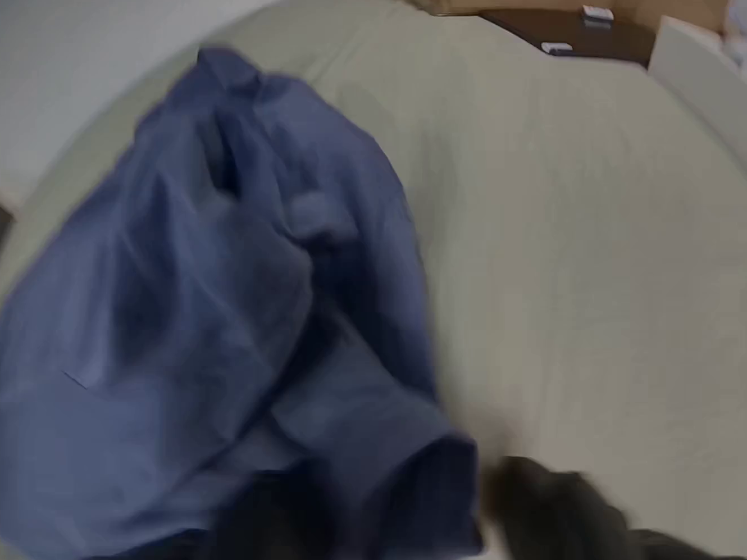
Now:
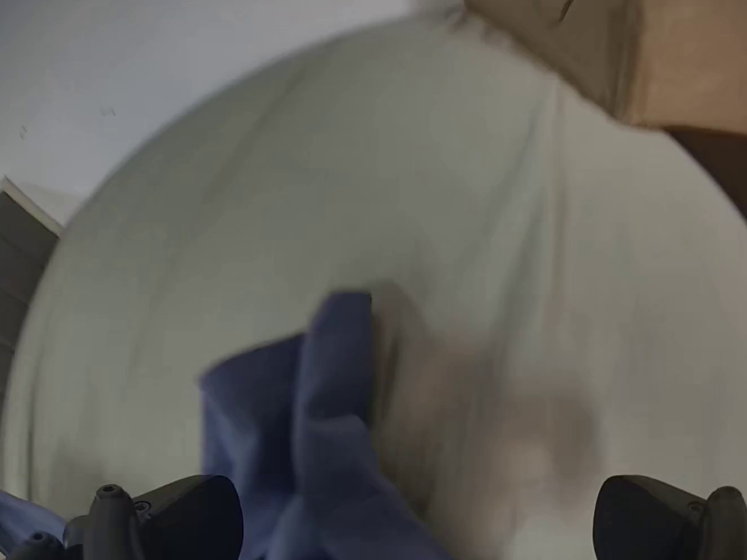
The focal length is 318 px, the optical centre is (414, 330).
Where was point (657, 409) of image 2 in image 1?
[398, 81]
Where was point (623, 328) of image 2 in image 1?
[381, 63]
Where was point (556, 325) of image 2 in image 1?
[339, 70]
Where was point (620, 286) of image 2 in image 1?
[386, 53]
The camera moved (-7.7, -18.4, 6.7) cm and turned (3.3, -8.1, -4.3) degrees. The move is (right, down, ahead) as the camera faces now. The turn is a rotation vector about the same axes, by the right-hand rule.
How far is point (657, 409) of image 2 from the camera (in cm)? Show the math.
Same point in image 1: (398, 81)
Lens distortion: too large to triangulate
Depth: about 10.6 cm
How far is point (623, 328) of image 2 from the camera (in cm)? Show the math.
Same point in image 1: (381, 63)
Lens distortion: too large to triangulate
Depth: about 12.3 cm
